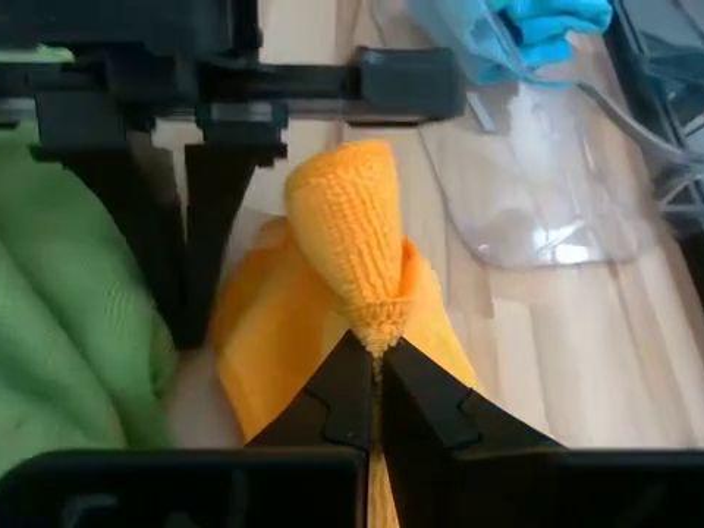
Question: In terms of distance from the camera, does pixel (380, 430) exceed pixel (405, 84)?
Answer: No.

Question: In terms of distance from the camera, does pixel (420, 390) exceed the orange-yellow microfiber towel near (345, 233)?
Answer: No.

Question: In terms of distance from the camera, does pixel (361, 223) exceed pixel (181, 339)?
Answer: No.

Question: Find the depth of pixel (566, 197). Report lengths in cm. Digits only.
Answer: 31

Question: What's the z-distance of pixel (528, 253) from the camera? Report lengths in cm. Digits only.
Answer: 27

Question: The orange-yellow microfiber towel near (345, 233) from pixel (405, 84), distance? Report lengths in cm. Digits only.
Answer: 6

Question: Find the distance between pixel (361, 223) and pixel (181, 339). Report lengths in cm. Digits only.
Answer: 10

